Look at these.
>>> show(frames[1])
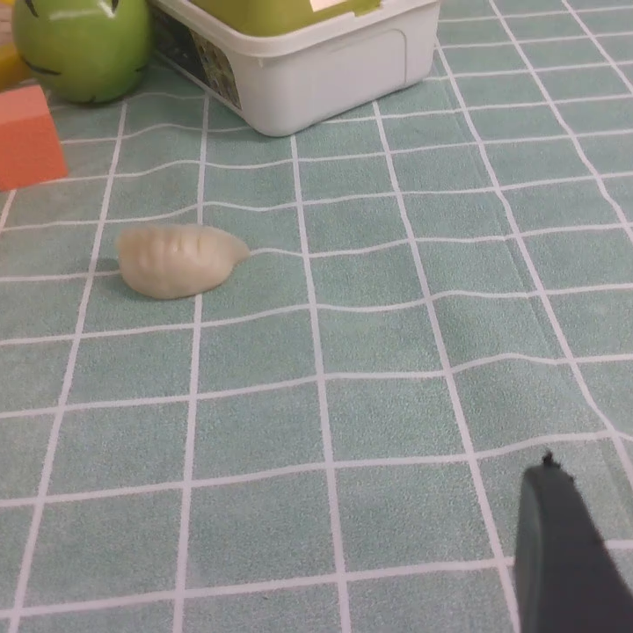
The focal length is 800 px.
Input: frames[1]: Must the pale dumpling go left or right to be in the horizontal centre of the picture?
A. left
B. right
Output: B
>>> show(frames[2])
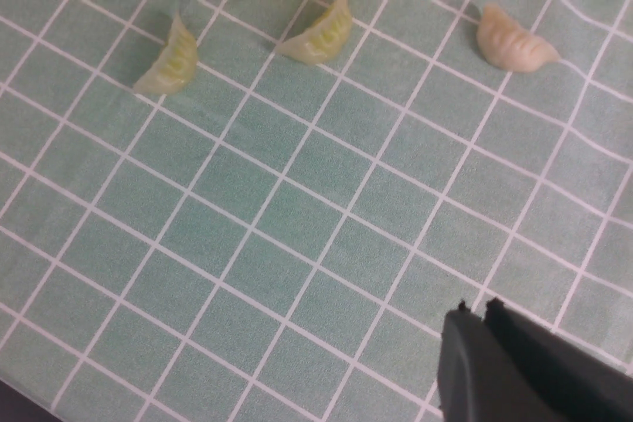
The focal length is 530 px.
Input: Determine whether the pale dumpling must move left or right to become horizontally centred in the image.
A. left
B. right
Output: A
